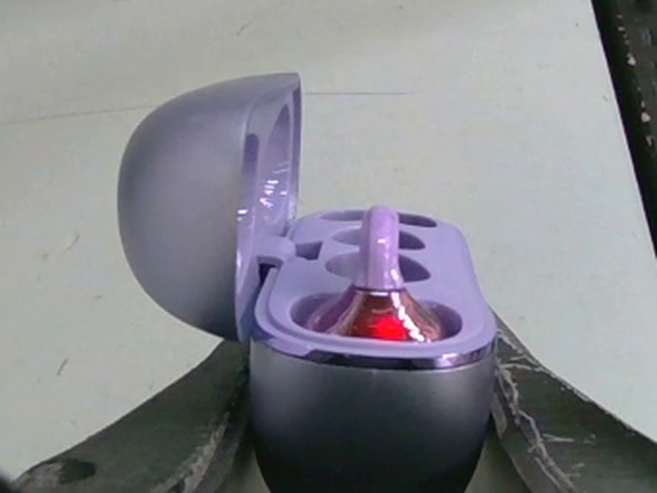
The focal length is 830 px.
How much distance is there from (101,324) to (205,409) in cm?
25.8

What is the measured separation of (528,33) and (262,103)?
1.011 feet

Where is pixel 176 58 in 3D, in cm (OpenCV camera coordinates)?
(-7.2, -9.0, 39.7)

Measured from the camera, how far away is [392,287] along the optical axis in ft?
0.322

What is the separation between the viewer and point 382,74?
388 mm

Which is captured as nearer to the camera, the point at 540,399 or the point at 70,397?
the point at 540,399

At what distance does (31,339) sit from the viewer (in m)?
0.338

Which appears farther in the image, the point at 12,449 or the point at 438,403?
the point at 12,449

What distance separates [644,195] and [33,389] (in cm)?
26.6

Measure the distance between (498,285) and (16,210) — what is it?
0.207 meters

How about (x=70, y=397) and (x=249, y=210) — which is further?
(x=70, y=397)

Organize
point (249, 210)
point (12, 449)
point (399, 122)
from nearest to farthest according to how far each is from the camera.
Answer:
1. point (249, 210)
2. point (12, 449)
3. point (399, 122)

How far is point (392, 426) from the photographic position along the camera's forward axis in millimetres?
92

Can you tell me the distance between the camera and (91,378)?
0.330 meters

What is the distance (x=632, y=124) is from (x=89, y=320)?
252 mm

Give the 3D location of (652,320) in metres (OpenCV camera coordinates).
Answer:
(0.131, 0.030, 0.328)

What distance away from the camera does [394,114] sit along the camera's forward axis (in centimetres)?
37.8

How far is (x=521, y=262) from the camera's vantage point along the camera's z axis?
0.342 metres

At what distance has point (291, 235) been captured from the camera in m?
0.112

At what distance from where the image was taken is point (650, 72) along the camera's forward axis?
0.378 metres

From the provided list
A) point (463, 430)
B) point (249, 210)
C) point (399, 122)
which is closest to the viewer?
point (463, 430)

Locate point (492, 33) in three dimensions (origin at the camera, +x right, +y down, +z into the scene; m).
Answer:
(0.080, -0.104, 0.396)

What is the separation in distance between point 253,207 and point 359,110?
276mm
